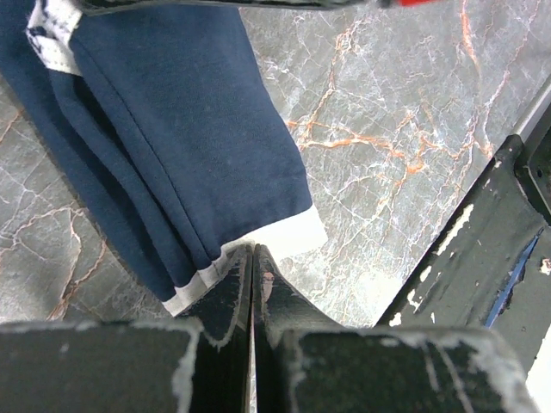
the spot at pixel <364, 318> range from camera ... 0.189m
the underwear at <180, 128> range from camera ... 0.138m
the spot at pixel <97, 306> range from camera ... 0.129m
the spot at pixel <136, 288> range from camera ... 0.136m
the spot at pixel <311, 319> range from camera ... 0.079m
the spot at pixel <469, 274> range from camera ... 0.233m
